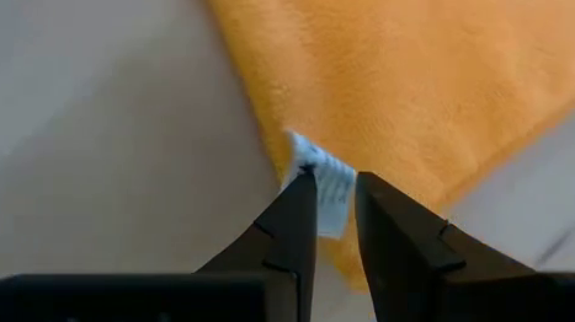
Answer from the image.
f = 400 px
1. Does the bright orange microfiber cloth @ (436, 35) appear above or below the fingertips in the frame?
Above
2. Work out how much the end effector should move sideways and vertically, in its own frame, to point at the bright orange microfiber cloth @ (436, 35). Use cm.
Right 3.7 cm and up 3.8 cm
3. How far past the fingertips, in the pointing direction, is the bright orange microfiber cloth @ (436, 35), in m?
0.037 m
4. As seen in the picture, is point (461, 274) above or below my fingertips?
Below
